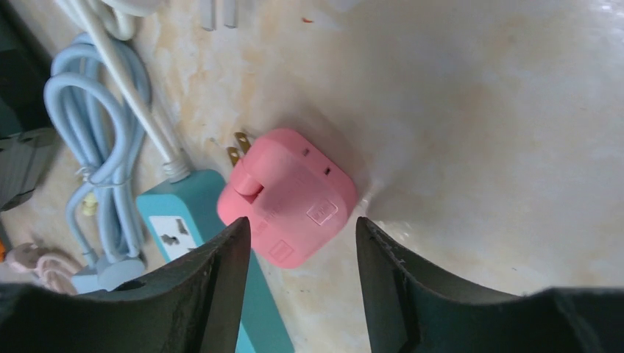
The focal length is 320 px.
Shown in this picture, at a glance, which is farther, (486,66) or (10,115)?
(10,115)

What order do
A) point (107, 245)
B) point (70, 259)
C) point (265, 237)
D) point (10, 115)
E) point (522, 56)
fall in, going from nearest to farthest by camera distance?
point (522, 56)
point (265, 237)
point (10, 115)
point (107, 245)
point (70, 259)

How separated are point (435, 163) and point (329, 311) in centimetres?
12.1

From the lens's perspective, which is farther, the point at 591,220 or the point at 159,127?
the point at 159,127

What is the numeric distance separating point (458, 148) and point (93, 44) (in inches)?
7.59

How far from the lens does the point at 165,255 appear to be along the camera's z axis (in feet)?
0.669

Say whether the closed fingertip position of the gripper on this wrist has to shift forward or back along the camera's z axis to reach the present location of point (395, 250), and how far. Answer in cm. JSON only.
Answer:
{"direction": "back", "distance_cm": 4.7}

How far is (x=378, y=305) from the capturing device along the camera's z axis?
0.101 metres

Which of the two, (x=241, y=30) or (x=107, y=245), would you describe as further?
(x=107, y=245)

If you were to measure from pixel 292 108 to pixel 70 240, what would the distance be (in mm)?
365

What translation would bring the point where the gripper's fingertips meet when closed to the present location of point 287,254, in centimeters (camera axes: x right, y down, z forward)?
(-0.9, 1.9, 1.6)

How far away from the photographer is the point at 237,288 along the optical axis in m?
0.118

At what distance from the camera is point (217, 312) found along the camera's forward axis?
0.092 m

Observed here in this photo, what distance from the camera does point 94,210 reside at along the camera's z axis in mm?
270

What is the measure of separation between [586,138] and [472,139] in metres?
0.033

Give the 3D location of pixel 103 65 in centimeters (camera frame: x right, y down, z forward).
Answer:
(-12.9, -7.0, 19.4)

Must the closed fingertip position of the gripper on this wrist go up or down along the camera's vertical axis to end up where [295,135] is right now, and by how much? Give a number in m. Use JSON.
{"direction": "up", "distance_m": 0.040}

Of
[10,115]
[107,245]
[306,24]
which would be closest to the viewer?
[306,24]

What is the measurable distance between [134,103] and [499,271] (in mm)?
198

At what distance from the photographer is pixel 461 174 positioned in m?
0.124

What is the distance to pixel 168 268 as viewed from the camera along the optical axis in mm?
86

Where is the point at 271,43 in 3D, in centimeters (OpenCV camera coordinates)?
(-1.8, -5.9, 13.8)

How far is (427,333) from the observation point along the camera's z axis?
6.1 cm

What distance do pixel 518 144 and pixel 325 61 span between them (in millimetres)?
79

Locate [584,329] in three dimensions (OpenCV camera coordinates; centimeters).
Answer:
(2.8, 1.5, 3.2)

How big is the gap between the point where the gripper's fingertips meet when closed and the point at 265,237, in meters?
0.028

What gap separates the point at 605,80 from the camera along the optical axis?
0.093m
